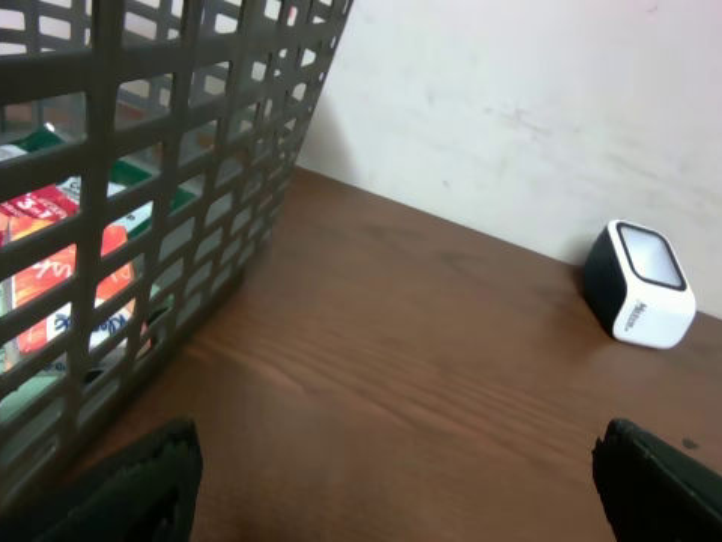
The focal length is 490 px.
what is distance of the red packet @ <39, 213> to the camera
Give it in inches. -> Around 11.1 in
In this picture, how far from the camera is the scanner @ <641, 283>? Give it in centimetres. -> Around 49.0 cm
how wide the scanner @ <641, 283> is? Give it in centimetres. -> Around 12.6 cm
